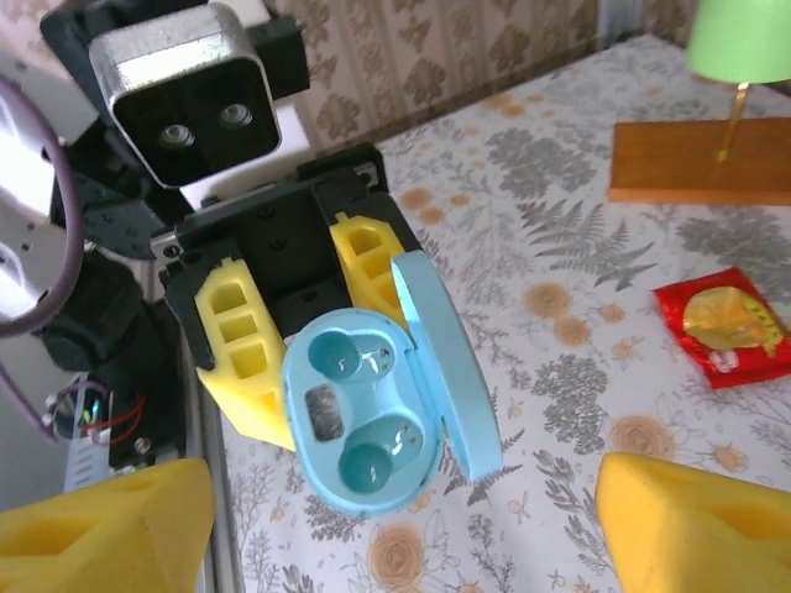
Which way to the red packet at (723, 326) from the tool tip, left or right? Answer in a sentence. With respect to the fingers, the red packet at (723, 326) is located on the right.
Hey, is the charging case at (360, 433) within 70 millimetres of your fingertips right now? Yes
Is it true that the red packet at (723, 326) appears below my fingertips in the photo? No.
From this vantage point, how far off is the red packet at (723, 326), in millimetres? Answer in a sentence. The red packet at (723, 326) is at a depth of 374 millimetres.
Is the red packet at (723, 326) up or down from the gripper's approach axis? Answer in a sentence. In the end effector's frame, the vertical direction toward the red packet at (723, 326) is down.
